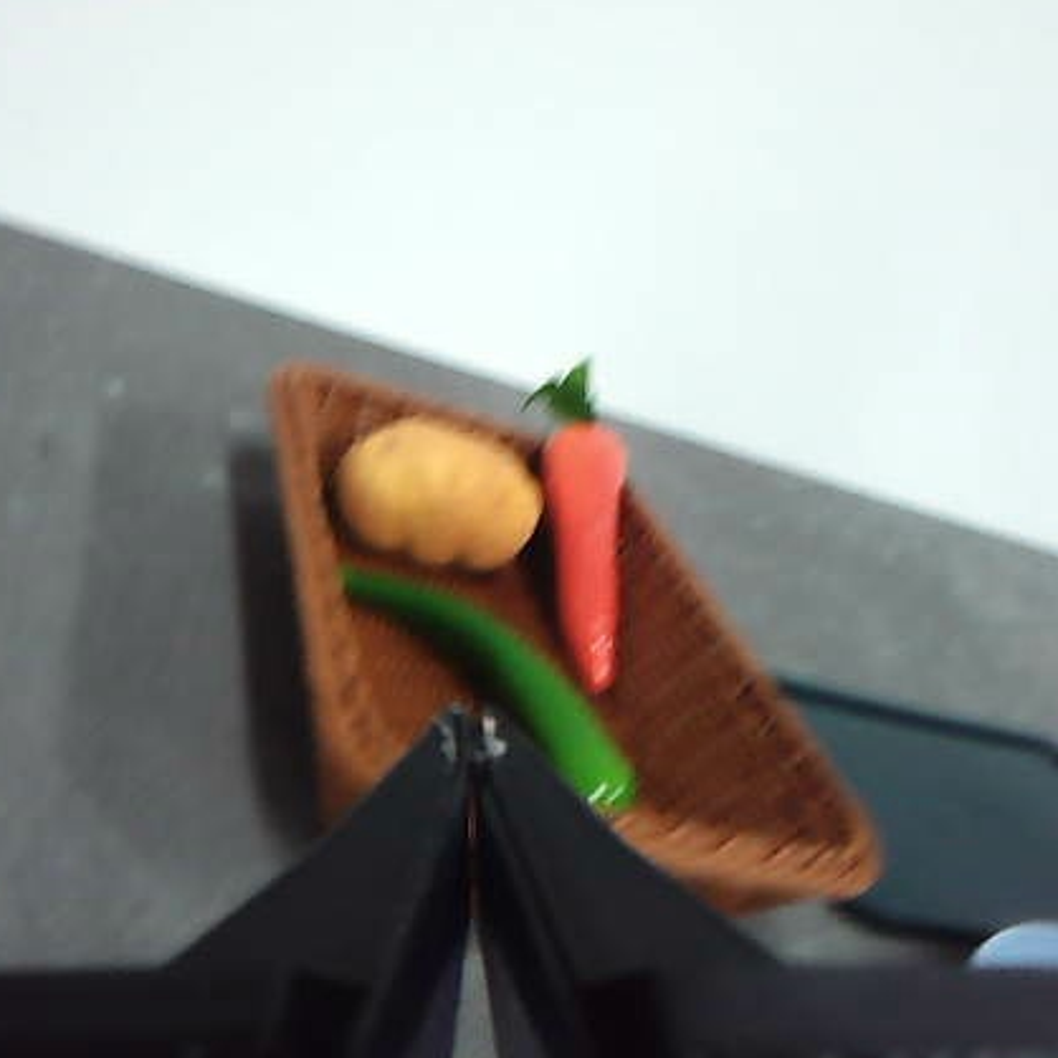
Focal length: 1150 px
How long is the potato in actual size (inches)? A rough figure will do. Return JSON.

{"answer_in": 3}

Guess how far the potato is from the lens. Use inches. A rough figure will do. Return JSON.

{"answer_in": 19}

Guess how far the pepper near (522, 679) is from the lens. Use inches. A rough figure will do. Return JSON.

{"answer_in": 17}

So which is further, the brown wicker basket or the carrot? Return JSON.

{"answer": "carrot"}

